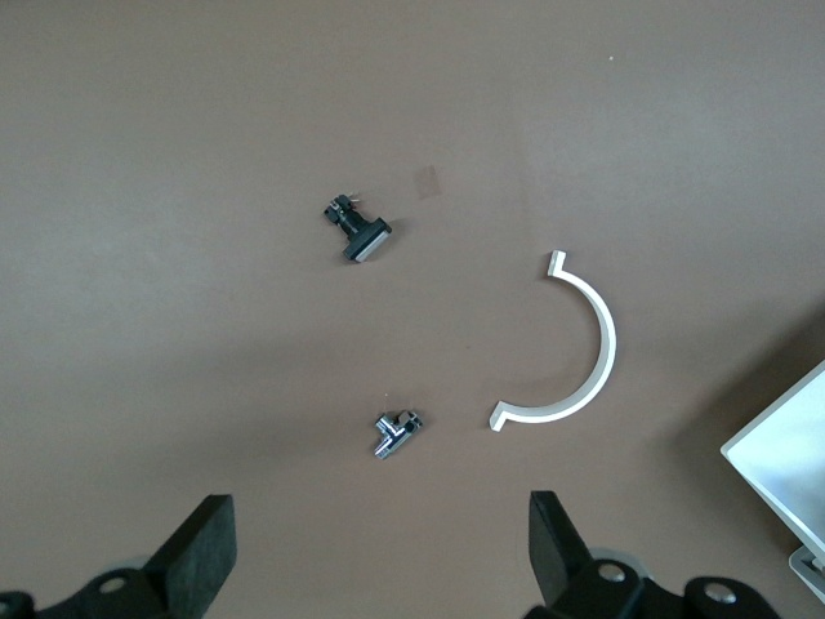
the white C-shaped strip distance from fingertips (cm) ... 40
